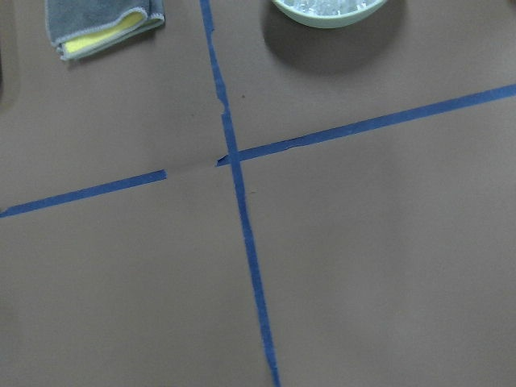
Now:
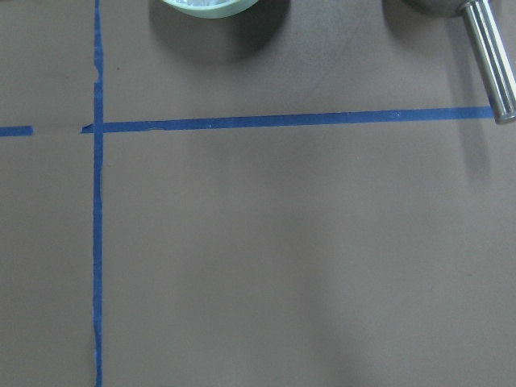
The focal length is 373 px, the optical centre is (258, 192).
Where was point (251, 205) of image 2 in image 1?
[411, 202]
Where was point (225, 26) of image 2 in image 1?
[345, 36]
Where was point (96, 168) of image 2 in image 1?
[239, 198]
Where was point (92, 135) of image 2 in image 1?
[229, 165]
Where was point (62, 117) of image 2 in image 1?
[194, 154]
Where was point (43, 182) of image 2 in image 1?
[185, 222]
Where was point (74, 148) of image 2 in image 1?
[212, 182]
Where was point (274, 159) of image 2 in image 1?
[424, 152]
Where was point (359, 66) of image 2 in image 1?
[489, 46]
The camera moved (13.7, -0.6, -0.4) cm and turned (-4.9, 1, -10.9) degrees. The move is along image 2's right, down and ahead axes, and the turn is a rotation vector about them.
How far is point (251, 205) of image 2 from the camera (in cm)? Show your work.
Same point in image 1: (411, 202)
Lens distortion: small
Without the rotation = (411, 202) rotated by (4.9, -1, 10.9) degrees = (402, 198)
Shift in x = 402 - 251 = 151 px
Pixels from centre = 402 - 258 = 144 px
Depth = (focal length * move right - pixels from centre * move ahead) / shift = (373 * 13.7 - 144 * (-0.4)) / 151 = (5110.1 - (-57.6)) / 151 = 5167.7 / 151 = 34.2 cm
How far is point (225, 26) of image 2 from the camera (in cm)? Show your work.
Same point in image 1: (345, 36)
Lens distortion: small
Without the rotation = (345, 36) rotated by (4.9, -1, 10.9) degrees = (373, 18)
Shift in x = 373 - 225 = 148 px
Pixels from centre = 373 - 258 = 115 px
Depth = (focal length * move right - pixels from centre * move ahead) / shift = (373 * 13.7 - 115 * (-0.4)) / 148 = (5110.1 - (-46)) / 148 = 5156.1 / 148 = 34.8 cm
